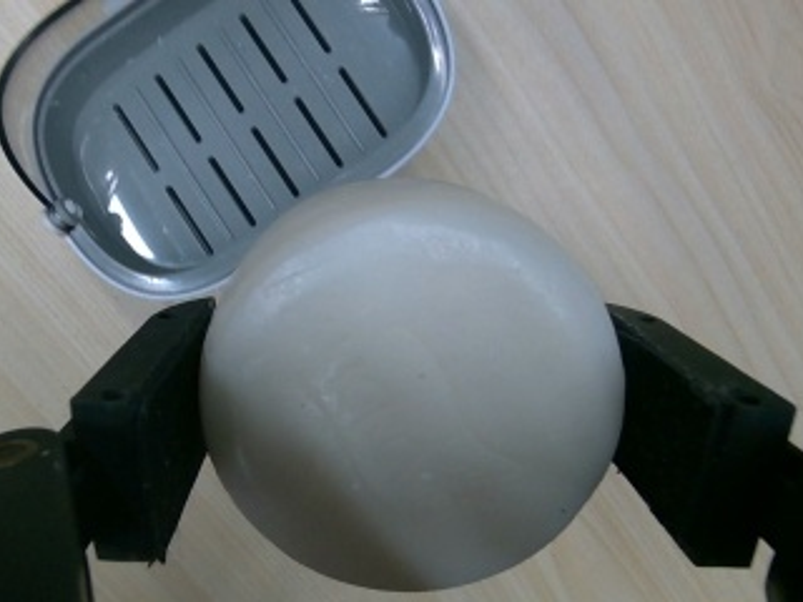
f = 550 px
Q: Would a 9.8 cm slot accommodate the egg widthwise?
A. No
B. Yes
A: B. Yes
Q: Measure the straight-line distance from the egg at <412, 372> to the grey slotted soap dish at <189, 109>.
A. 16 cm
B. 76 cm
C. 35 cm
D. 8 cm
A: A. 16 cm
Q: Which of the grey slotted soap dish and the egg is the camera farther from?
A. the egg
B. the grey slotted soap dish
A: B. the grey slotted soap dish
